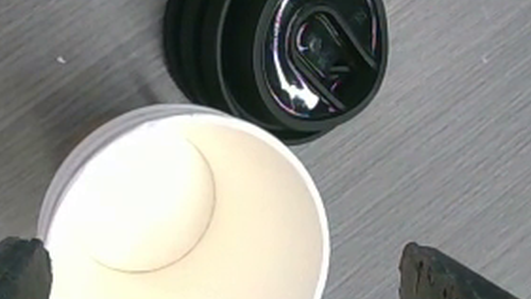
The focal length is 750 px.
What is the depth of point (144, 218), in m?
0.29
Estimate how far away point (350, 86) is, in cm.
29.9
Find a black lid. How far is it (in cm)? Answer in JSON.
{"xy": [276, 23], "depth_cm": 28.0}
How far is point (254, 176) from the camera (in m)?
0.26
